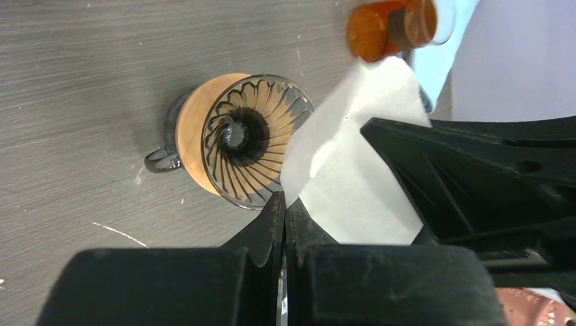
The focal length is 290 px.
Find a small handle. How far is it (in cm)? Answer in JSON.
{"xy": [162, 162], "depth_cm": 28.5}
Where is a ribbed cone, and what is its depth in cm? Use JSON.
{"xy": [263, 109], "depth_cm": 28.0}
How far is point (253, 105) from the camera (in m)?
0.273
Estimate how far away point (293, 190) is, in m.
0.152
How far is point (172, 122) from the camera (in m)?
0.313
